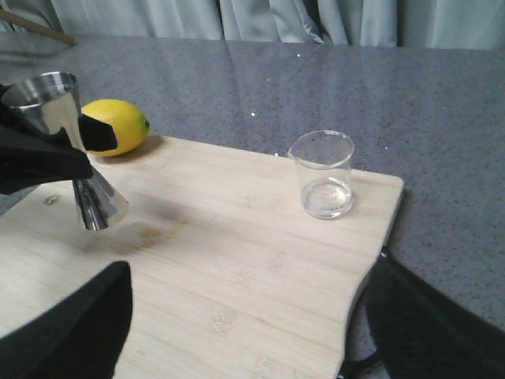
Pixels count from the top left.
Q: With two side-by-side cameras at this spot, which would have the smaller pixel offset between views: the lemon @ (127,118) or the shiny jigger @ (53,110)?
A. the shiny jigger
B. the lemon
A: B. the lemon
Q: As the wrist camera sees it, which direction, right or left, takes the gripper away from contact with the lemon @ (127,118)?
A. left
B. right
A: B. right
Q: First claim: the lemon @ (127,118) is closer to the camera than the shiny jigger @ (53,110). Second claim: the shiny jigger @ (53,110) is closer to the camera than the lemon @ (127,118). Which should be rejected, the second claim or the first claim?
A. the second claim
B. the first claim
A: B. the first claim
Q: Would telling the robot to swing its gripper leftward in the camera frame send it toward it or away from it, with respect to the lemon @ (127,118)?
A. toward it
B. away from it
A: A. toward it
Q: With respect to the shiny jigger @ (53,110), does a rightward slide of the gripper in the camera image move it toward it or away from it?
A. toward it
B. away from it
A: B. away from it
